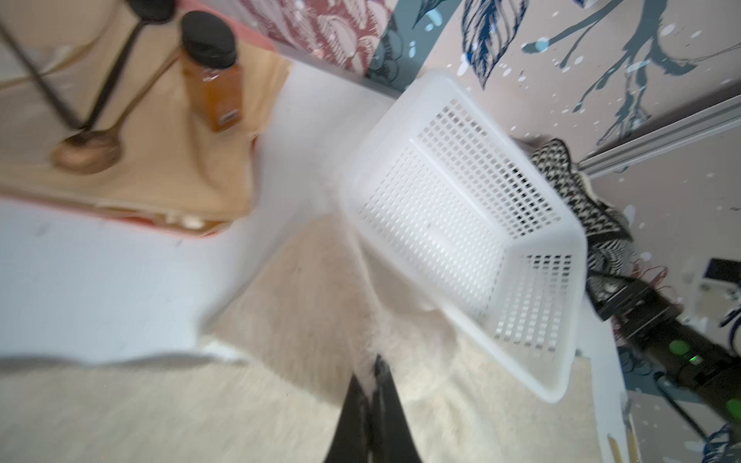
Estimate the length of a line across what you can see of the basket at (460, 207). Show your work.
Physical size ~ 36.9 cm
Edge pixels: (370, 131), (575, 350)
Size in pixels = sqrt((575 - 370)**2 + (350 - 131)**2) = 300 px
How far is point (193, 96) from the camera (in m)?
0.262
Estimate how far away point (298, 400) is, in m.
0.275
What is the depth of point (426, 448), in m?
0.321
